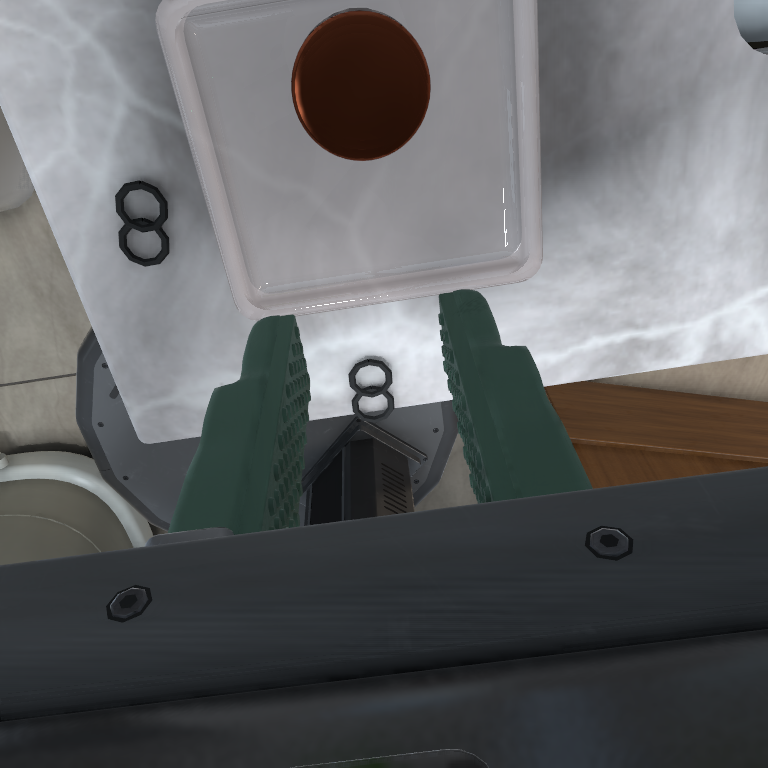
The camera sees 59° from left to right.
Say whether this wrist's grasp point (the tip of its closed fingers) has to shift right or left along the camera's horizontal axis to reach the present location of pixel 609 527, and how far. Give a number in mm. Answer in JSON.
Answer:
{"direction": "right", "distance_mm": 27}

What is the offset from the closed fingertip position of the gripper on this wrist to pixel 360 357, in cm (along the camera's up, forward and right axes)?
(-0.1, 8.4, -0.6)

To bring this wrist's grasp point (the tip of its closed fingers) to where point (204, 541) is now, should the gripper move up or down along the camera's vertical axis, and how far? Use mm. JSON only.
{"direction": "down", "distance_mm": 29}

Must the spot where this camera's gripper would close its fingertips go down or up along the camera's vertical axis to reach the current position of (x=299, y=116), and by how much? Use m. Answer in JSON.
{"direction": "up", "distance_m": 0.057}

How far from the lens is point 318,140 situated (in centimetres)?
17.6

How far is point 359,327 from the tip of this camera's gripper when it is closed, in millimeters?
78

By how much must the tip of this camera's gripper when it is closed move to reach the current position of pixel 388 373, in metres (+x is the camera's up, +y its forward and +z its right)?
(-0.007, 0.084, 0.004)

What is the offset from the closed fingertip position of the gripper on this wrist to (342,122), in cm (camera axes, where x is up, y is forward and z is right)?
(5.6, 1.1, -0.8)

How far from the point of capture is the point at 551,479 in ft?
0.32

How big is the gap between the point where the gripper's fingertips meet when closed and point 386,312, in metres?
0.08

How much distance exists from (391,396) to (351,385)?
0.63 inches

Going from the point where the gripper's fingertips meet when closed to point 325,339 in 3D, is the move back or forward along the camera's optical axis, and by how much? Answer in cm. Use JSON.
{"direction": "forward", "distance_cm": 7.9}

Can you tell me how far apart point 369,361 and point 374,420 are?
2.6 cm

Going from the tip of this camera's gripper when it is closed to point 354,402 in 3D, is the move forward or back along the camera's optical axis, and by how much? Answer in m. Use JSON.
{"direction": "forward", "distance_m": 0.091}

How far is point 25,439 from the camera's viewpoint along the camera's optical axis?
128.0 cm

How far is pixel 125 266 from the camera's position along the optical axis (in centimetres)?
22.5

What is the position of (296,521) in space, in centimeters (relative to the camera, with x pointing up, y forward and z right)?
(-2.5, 12.3, -1.6)

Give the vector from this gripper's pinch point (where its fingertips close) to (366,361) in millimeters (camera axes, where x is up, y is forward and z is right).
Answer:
(-2, 81, -3)

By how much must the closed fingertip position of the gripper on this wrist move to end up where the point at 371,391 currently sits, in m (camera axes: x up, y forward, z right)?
(-0.013, 0.089, -0.002)
